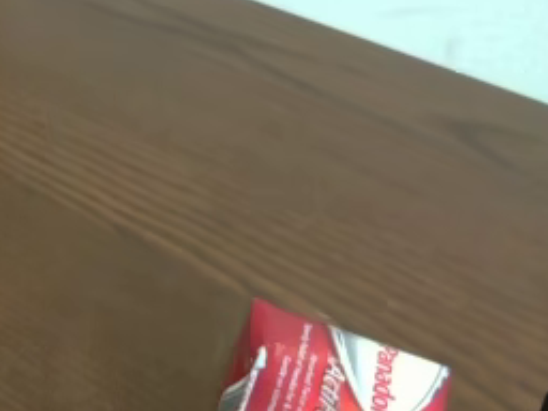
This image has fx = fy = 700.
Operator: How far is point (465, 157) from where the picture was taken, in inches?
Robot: ~19.6 inches
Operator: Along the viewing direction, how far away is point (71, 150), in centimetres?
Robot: ~40.1 centimetres
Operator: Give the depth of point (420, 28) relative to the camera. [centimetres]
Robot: ~59.2 centimetres
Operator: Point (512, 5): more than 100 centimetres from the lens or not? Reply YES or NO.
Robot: NO
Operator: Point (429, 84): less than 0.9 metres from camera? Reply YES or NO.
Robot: YES
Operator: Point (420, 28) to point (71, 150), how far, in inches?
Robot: ~12.9 inches
